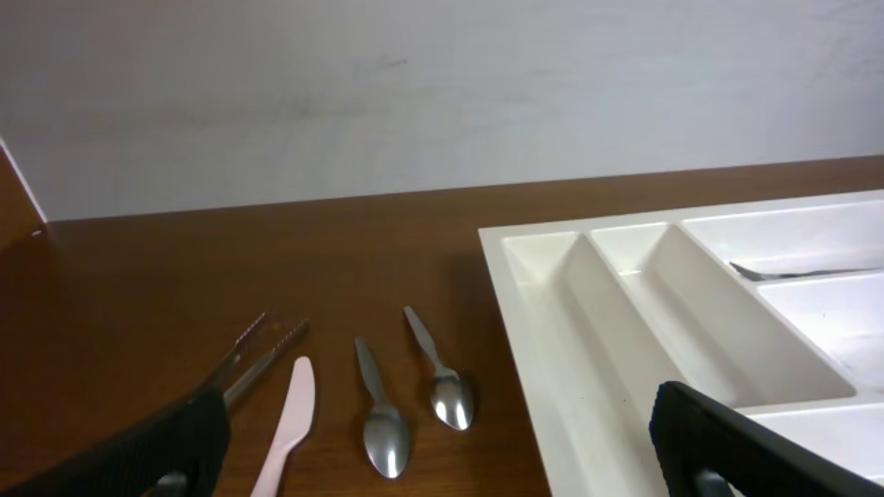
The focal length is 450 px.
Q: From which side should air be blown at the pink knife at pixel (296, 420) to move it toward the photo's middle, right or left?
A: left
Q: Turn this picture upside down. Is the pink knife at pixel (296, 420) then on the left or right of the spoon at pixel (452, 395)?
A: right
